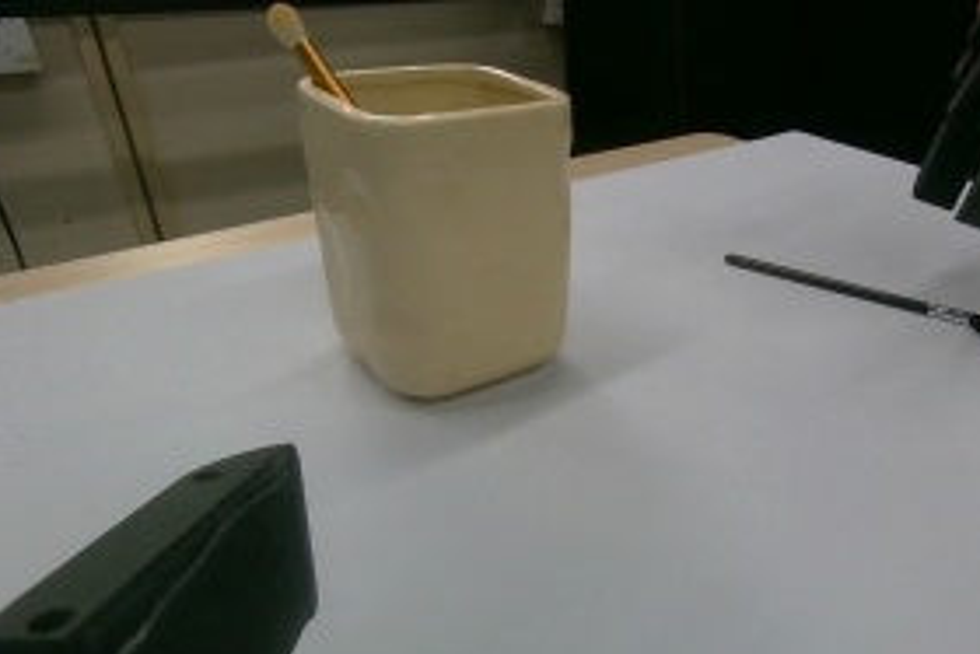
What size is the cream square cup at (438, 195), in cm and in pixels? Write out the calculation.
Real size ≈ 13.6 cm
Edge pixels: (431, 69), (450, 393)
Size in the image = √((450 - 431)² + (393 - 69)²) = 325 px
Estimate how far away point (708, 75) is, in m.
1.446
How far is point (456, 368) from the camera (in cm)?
29.4
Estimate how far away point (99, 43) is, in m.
1.169
